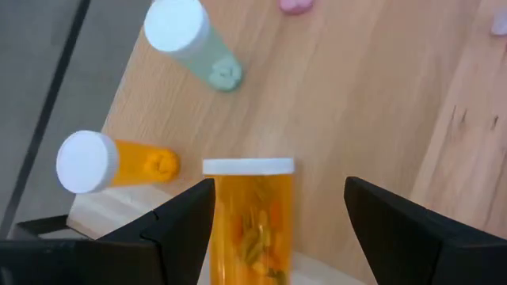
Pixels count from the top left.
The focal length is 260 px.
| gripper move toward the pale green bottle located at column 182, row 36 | left 1.5 in; up 2.4 in; forward 0.4 in |
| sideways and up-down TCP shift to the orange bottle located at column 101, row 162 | left 2.9 in; up 0.5 in |
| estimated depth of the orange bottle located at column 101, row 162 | 4.1 in |
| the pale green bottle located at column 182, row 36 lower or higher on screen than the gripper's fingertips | higher |
